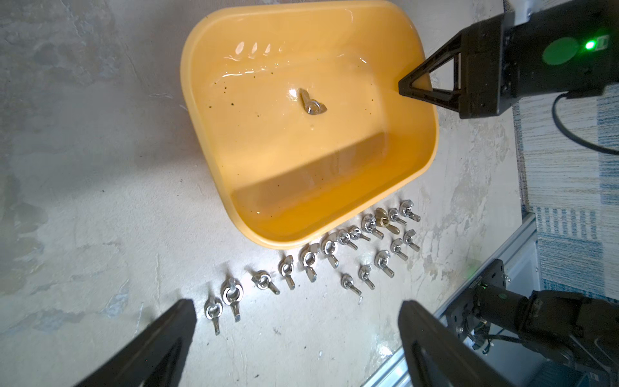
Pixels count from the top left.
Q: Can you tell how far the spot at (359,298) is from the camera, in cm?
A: 29.2 cm
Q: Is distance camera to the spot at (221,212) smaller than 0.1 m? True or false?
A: False
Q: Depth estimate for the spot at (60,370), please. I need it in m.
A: 0.158 m
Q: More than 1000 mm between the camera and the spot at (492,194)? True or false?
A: False
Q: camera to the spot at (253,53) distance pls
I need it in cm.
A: 19.6 cm
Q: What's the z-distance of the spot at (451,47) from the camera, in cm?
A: 18.9 cm
